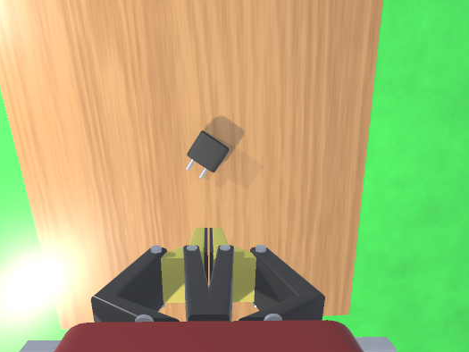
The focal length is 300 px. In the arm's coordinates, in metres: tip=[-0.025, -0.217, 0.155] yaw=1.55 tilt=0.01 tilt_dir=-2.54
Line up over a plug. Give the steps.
Plug: at (206, 153)
Spot straight below the gripper: (209, 169)
Gap right in the picture ≈ -0.002 m
Gap up in the picture ≈ 0.024 m
Picture right, in the arm's axes = (cos(yaw), sin(yaw)) = (cos(1.55), sin(1.55)) = (0.021, 1.000)
Picture up, in the arm's axes = (-sin(yaw), cos(yaw)) = (-1.000, 0.021)
Move = gap right × picture right + gap up × picture up = -0.002 × (0.021, 1.000) + 0.024 × (-1.000, 0.021) = (-0.024, -0.001) m
Target = tip + move = (-0.025, -0.217) + (-0.024, -0.001) = (-0.049, -0.218) m
Distance to move = √((-0.024)² + (-0.001)²) = 0.024 m
Lined up before moving (within 0.02 m)? 0.024 ≥ 0.02, so no
